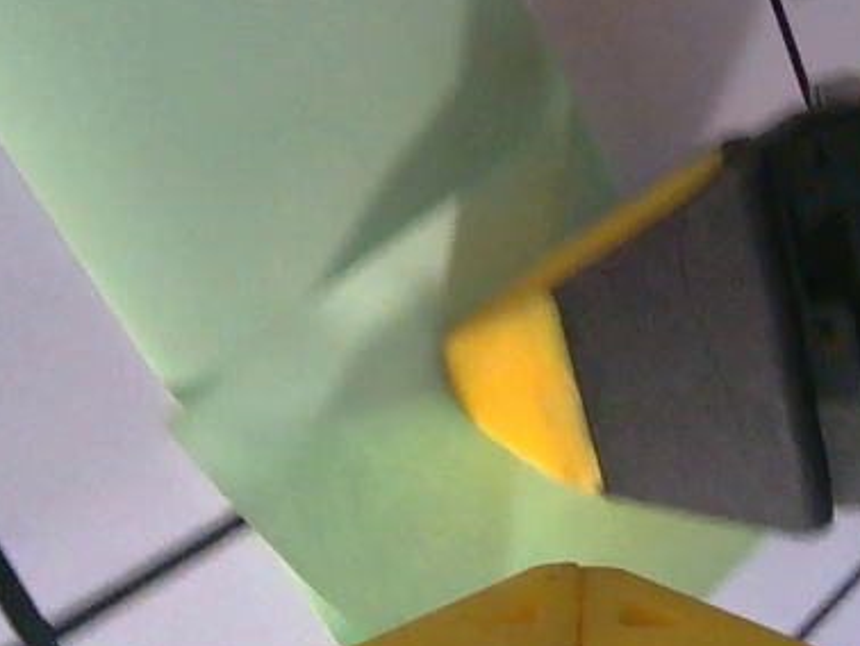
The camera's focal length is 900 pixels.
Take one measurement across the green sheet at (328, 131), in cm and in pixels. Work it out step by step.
Actual span ≈ 9.6 cm
Opposite edges: (81, 256), (534, 28)
Span in the image = √((534 - 81)² + (256 - 28)²) = 507 px
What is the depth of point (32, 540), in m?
0.132
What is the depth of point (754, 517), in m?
0.138
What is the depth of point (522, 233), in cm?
18.2
